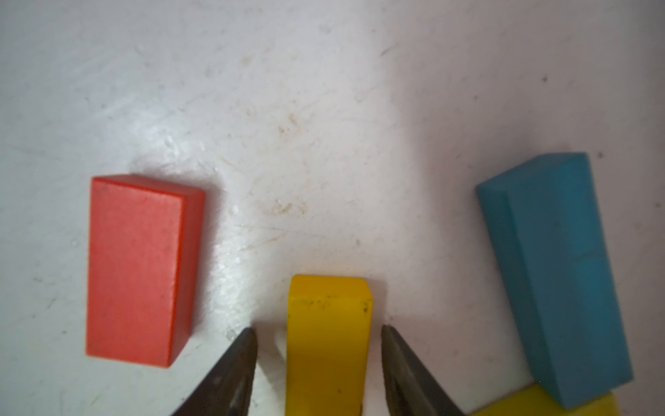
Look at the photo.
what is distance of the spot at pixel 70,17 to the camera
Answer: The depth is 74 mm.
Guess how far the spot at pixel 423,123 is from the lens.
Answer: It's roughly 86 mm from the lens.
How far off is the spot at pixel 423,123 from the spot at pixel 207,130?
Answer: I'd say 78 mm.
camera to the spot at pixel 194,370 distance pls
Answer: The spot at pixel 194,370 sits about 99 mm away.
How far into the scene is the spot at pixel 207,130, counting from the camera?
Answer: 82 mm from the camera.
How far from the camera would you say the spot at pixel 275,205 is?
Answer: It's 88 mm away.
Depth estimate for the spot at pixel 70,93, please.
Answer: Estimated at 77 mm.
